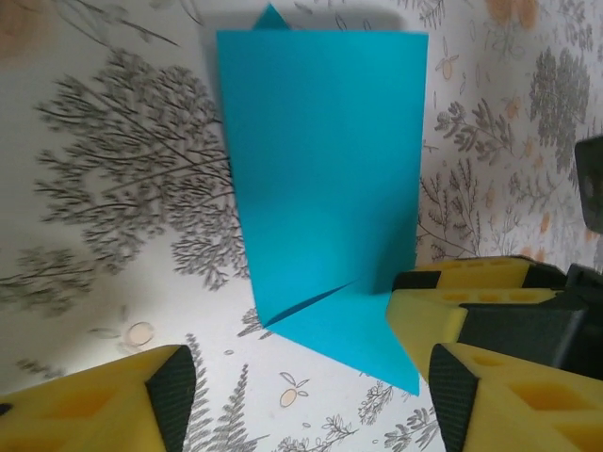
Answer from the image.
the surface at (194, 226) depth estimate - 11.4 cm.
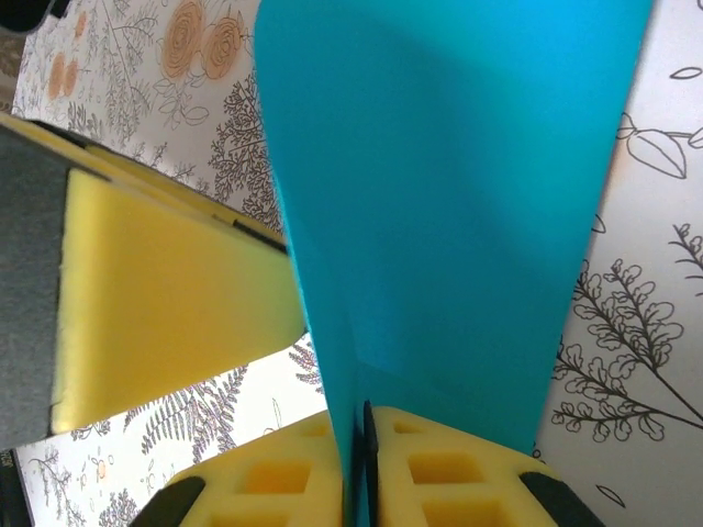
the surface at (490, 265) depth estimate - 9.4 cm.
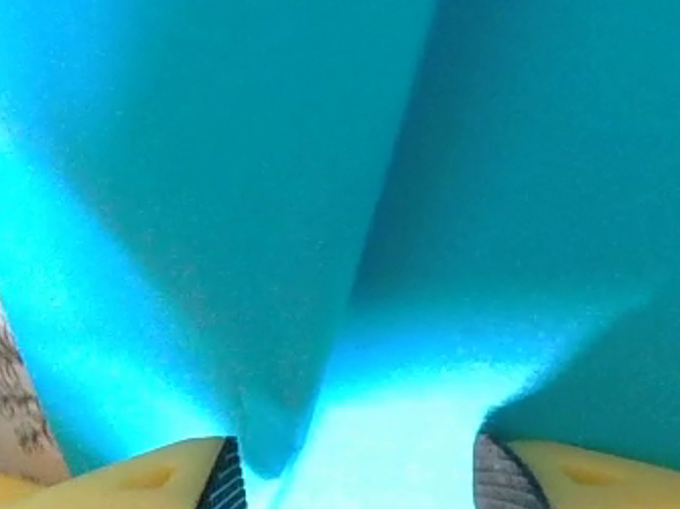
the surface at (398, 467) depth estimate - 10.1 cm.
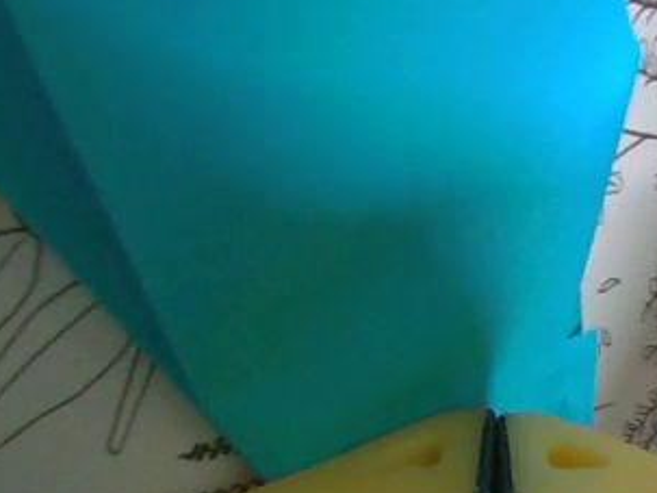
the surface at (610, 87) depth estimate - 9.5 cm.
